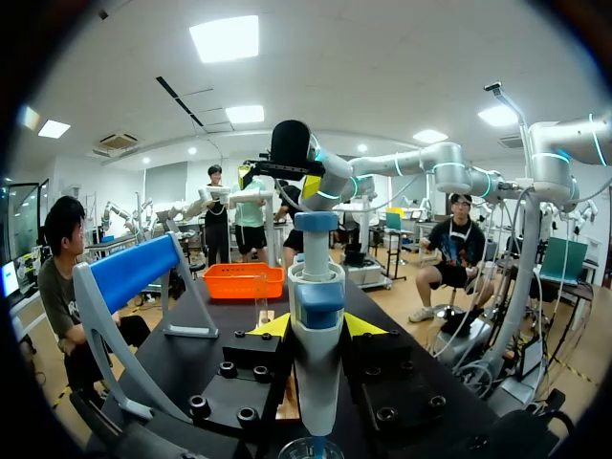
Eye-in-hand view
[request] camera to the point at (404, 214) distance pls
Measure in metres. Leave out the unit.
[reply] 4.85
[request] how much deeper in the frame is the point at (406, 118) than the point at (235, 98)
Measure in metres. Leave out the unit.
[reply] 0.71
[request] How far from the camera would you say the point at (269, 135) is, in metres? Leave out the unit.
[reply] 3.68
